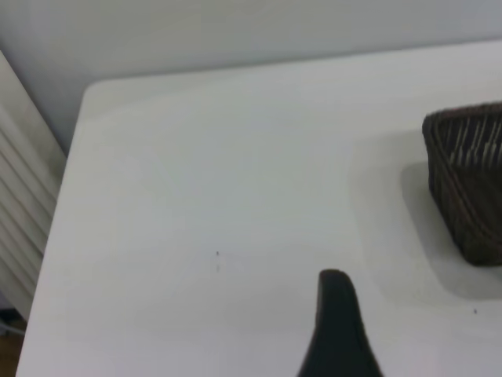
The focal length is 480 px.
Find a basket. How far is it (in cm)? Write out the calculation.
Position in the image: (471, 181)
Edges: (461, 107), (461, 253)
Size in the image = 253 - 107 = 146 px
True size ≈ 17.4 cm
Depth = focal length * true size / size in the image = 480 * 17.4 / 146 = 57.2 cm
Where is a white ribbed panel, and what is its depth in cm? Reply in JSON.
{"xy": [20, 204], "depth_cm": 88.1}
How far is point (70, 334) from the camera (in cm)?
52.7
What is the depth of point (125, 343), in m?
0.516
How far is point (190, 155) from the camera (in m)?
0.682
